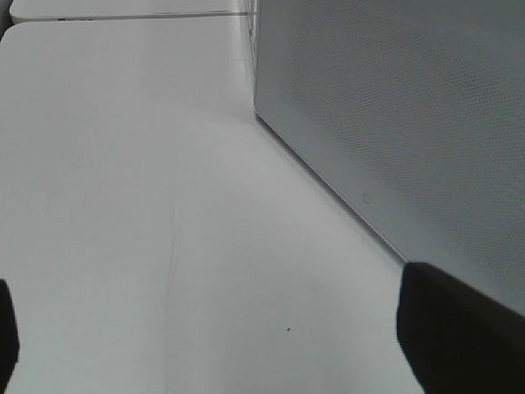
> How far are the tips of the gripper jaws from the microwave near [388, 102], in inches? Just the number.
11
